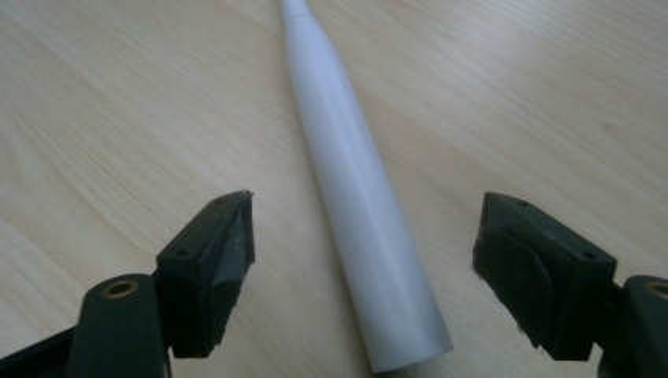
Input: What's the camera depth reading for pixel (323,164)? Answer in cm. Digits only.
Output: 13.2
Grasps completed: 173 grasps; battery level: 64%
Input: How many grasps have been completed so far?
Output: 173 grasps have been completed so far.
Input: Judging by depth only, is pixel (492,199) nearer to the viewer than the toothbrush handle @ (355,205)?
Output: yes
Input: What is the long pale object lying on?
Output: A light wood-grain surface
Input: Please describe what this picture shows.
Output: A long, smooth, pale grey object with a tapered end lies on a light wood-grain surface, with a dark gripper jaw on either side of it.
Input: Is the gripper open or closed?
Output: Open
